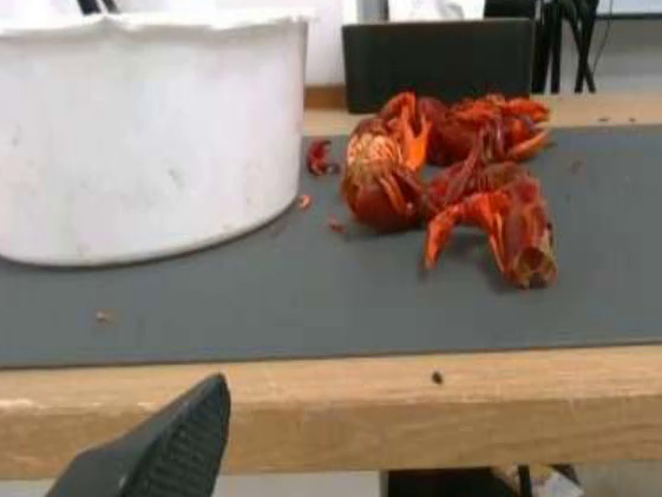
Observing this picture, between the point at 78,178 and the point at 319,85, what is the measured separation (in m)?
0.530

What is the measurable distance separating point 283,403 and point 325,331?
4.2cm

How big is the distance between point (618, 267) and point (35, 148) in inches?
11.00

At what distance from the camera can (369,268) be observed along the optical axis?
0.285 m

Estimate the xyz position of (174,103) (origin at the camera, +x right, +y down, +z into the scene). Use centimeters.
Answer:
(-7.3, -5.1, 29.3)

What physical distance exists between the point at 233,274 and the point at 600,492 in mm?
1265

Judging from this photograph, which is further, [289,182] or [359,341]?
[289,182]

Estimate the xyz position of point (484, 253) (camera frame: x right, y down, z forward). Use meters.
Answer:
(0.079, 0.002, 0.288)

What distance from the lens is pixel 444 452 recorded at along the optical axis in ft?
0.627

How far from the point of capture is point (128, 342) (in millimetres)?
244

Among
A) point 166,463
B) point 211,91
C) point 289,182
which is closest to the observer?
point 166,463

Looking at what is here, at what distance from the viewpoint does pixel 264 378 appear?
8.30 inches

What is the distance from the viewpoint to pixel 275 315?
0.825 feet

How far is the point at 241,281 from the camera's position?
0.285m

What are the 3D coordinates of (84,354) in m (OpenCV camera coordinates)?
(-0.096, 0.032, 0.240)

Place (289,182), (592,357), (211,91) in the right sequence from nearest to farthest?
(592,357), (211,91), (289,182)

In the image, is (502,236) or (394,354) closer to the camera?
(394,354)

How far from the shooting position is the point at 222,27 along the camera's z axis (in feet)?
0.951

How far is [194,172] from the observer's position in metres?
0.310

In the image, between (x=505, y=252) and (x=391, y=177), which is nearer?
(x=505, y=252)

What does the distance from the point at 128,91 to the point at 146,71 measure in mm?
11

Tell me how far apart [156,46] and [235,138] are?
0.174 feet

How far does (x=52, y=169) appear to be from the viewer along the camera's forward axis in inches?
11.72
